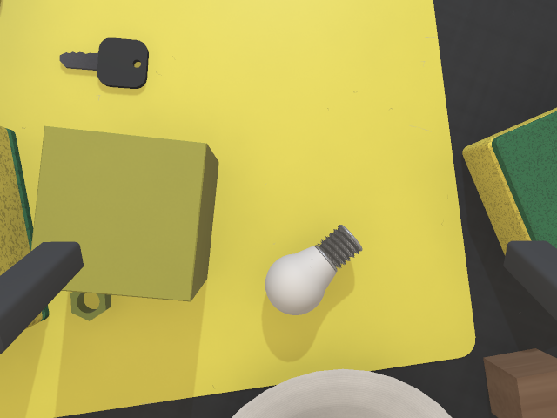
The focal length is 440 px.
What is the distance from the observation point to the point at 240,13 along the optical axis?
22.3cm

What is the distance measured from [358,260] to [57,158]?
0.146 meters

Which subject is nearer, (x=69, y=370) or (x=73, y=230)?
(x=73, y=230)

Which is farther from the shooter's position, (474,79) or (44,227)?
(474,79)

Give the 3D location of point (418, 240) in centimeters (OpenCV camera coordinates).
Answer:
(7.3, 1.7, 22.7)

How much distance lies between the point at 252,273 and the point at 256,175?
50 mm

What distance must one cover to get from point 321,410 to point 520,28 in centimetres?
22.4

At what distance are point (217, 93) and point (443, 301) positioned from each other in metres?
0.159

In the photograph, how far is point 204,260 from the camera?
19.9 cm

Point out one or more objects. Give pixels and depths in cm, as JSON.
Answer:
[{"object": "nut", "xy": [84, 310], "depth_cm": 21.1}, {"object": "bulb", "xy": [309, 273], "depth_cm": 19.7}, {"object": "key", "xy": [113, 63], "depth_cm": 21.6}, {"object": "cube", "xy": [522, 384], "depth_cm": 20.0}, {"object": "block", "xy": [129, 211], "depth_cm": 16.0}]

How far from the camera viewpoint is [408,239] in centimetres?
22.7

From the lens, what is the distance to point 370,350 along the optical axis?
225mm

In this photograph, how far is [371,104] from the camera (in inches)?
8.91

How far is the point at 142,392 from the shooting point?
0.218m

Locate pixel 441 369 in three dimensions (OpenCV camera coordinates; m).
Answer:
(0.085, 0.084, 0.228)

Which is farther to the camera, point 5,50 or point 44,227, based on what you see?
point 5,50

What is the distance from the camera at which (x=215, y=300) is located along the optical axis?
0.220 meters

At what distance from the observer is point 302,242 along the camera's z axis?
0.223 m
